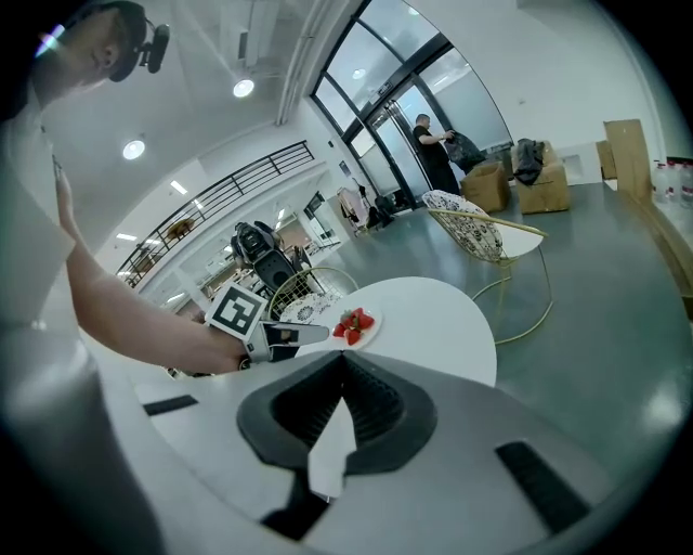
Q1. Give a pixel on the strawberries, and its distance along the optical axis in metres. If something is missing from the image, reply N/A.
A1. (354, 322), 0.41 m

